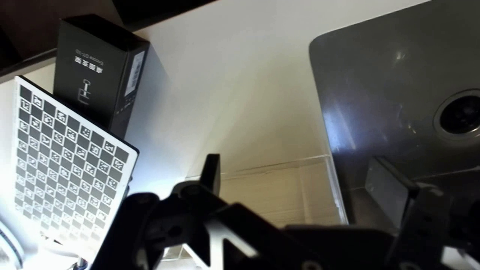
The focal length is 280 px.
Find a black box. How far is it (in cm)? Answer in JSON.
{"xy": [102, 51], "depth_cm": 33.7}
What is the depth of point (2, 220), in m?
0.621
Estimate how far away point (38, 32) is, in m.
1.298
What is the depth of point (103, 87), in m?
0.360
